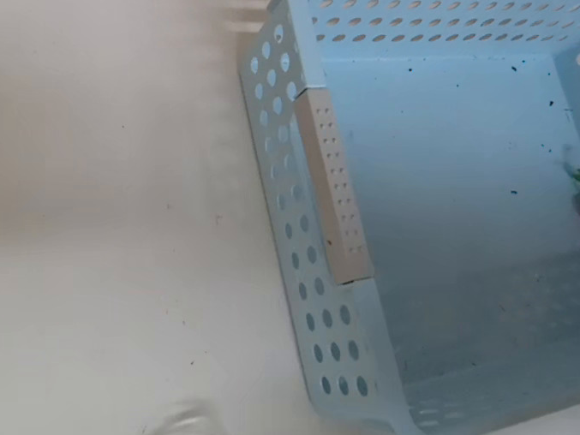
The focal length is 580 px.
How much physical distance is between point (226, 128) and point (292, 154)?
0.055m

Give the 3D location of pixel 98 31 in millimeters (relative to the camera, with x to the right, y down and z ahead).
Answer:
(-106, -96, 300)

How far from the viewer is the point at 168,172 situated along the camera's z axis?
11.81 inches

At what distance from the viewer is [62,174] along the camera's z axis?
0.271m

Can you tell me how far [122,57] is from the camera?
303 mm

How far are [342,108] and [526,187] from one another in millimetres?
144

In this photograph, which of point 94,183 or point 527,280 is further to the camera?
point 527,280

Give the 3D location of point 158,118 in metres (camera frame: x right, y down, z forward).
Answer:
(-0.073, -0.051, 0.305)

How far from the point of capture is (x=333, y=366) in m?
0.278

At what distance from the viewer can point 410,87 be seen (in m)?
0.398

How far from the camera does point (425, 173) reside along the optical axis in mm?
385

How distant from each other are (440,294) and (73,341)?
21.7cm

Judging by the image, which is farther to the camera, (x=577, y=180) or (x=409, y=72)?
(x=577, y=180)

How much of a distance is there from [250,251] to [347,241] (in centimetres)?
7.7

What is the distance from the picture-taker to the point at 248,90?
32.8cm

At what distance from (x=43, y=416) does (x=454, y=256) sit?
0.255 metres

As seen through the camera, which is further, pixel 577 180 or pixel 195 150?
pixel 577 180

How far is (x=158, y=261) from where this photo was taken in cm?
28.6

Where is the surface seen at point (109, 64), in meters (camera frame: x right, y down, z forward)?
(-0.099, -0.078, 0.298)

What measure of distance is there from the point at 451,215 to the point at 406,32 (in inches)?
4.33

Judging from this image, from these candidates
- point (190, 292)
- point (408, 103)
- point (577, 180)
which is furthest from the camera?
point (577, 180)

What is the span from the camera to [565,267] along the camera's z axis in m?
0.422

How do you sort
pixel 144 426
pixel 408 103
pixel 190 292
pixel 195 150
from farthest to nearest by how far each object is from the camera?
pixel 408 103, pixel 195 150, pixel 190 292, pixel 144 426
